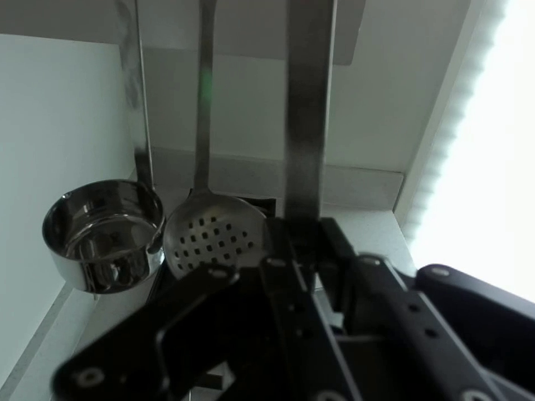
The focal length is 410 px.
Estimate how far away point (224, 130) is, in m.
1.008
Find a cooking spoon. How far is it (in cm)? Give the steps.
Position in the image: (307, 112)
Edge pixels: (285, 109), (328, 110)
Size in the image = sqrt((328 - 285)**2 + (110 - 109)**2) = 43 px
Real size ~ 1.4 cm
Depth = focal length * real size / size in the image = 410 * 1.4 / 43 = 13.3 cm
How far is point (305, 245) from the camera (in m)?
0.158
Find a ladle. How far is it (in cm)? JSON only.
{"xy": [103, 236], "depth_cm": 26.5}
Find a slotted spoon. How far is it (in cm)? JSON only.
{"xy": [214, 234], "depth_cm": 26.9}
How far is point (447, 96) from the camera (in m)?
0.913
